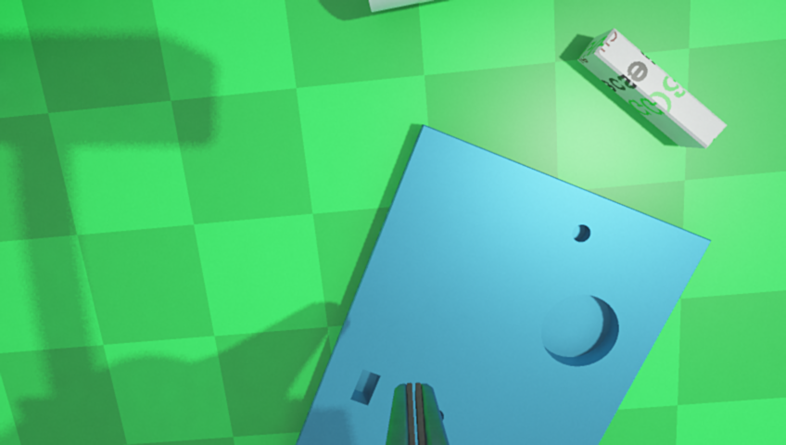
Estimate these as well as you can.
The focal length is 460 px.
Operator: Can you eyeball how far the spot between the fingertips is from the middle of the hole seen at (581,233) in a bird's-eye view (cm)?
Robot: 6.9
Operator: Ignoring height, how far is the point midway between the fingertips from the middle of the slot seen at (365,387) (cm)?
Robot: 3.7
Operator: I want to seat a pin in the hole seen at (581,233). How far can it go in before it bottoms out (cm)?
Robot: 0.6
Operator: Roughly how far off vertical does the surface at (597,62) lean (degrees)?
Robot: 1
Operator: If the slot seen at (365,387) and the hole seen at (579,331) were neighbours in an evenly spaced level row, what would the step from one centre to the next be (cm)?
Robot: 8.6
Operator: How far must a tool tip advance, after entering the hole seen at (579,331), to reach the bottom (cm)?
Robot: 0.8
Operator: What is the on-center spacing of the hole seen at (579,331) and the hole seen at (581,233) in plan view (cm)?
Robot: 3.8
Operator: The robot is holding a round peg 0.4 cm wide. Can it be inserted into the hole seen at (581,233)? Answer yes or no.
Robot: Yes
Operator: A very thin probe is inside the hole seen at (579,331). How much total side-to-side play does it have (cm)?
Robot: 3.0
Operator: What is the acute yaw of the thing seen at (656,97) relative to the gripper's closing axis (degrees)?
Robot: 38
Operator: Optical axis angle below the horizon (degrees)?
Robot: 78
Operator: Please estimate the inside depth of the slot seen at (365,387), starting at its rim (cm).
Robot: 0.8
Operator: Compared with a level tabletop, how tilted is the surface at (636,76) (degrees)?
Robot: 1
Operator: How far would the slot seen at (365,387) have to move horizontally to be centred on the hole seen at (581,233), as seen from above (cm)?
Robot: 10.2
